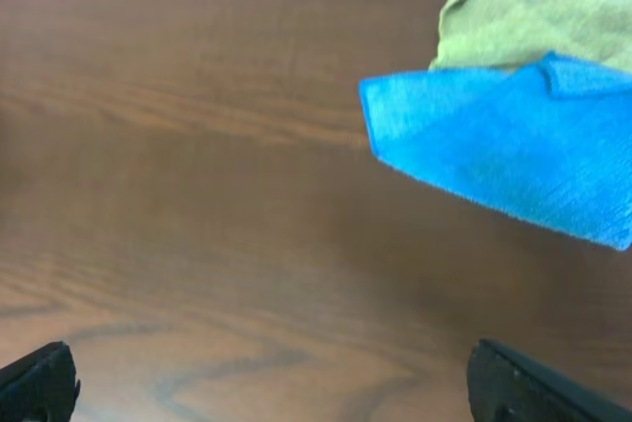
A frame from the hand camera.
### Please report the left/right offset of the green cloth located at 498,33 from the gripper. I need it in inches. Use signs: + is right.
8

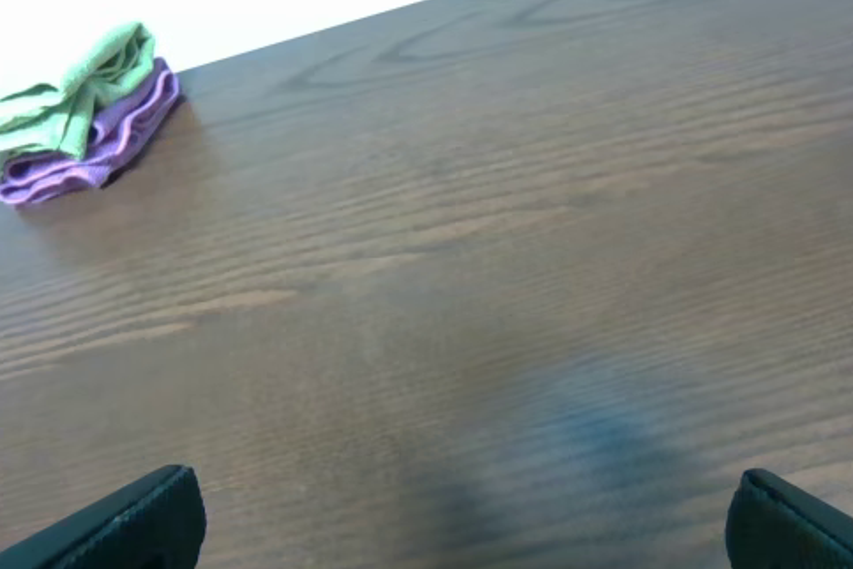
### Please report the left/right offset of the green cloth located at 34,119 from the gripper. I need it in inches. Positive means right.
-11

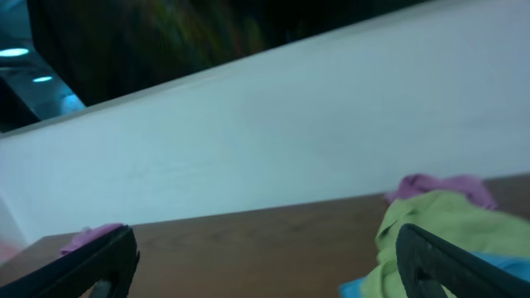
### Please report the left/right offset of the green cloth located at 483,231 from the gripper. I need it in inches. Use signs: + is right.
12

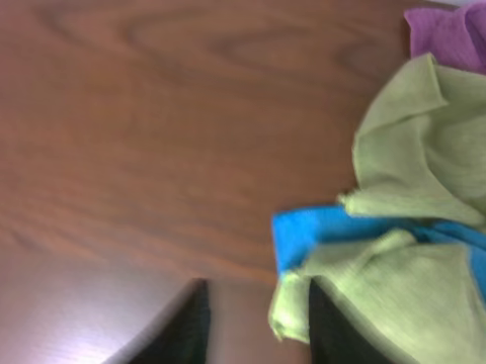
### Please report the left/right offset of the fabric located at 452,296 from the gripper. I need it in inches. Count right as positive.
6

